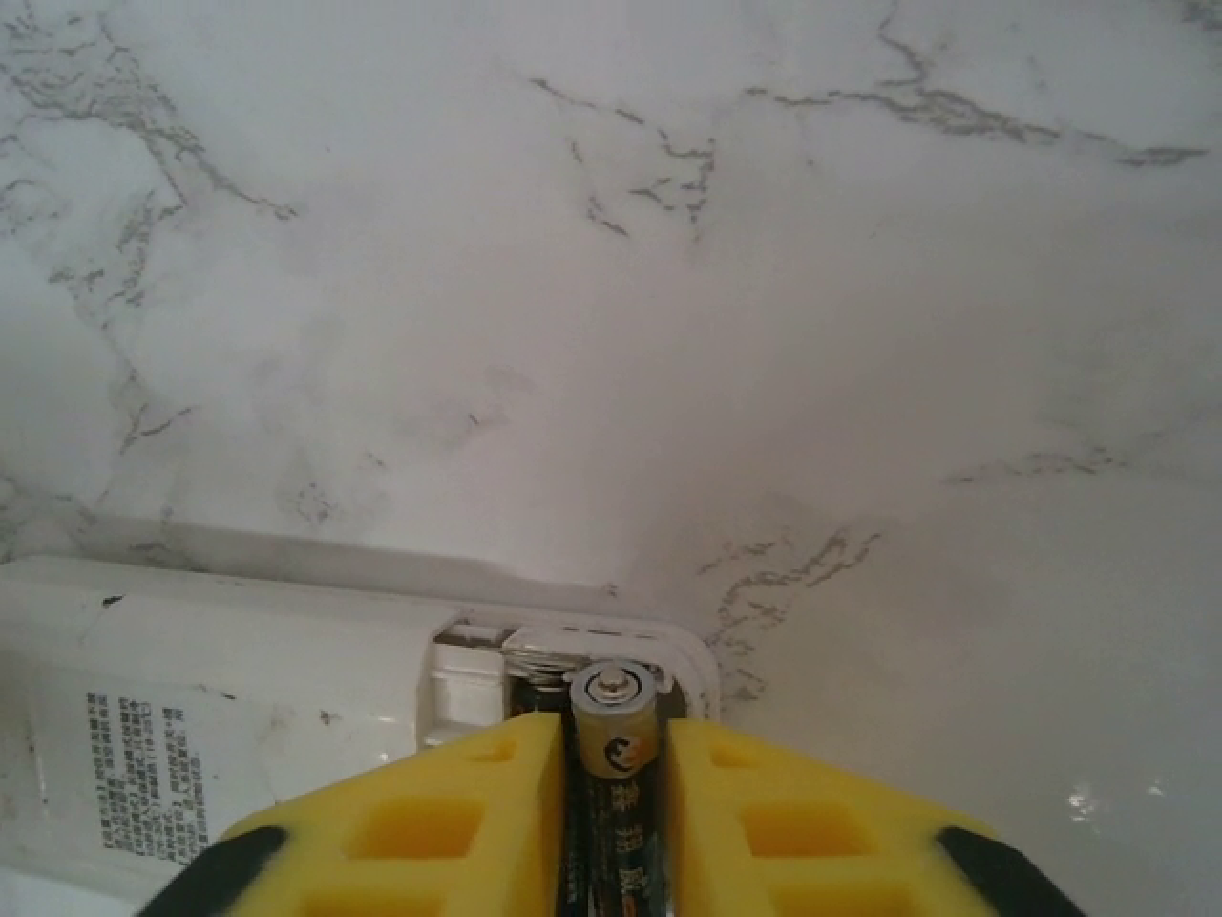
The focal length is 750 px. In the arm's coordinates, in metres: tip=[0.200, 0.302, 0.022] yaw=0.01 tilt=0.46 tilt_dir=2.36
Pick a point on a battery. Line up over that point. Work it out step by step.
Battery: at (613, 696)
Going straight down, the gripper lands at: (615, 755)
Offset right in the picture: about 0.002 m
Offset up in the picture: about 0.011 m
Picture right, in the arm's axes = (cos(yaw), sin(yaw)) = (cos(0.01), sin(0.01)) = (1.000, 0.010)
Picture up, in the arm's axes = (-sin(yaw), cos(yaw)) = (-0.010, 1.000)
Move = offset right * picture right + offset up * picture up = 0.002 * (1.000, 0.010) + 0.011 * (-0.010, 1.000) = (0.002, 0.011) m
Goal = tip + move = (0.200, 0.302) + (0.002, 0.011) = (0.202, 0.313) m
Length of the move = sqrt(0.002^2 + 0.011^2) = 0.011 m
Already lined up (within 0.02 m)? 0.011 < 0.02, so yes
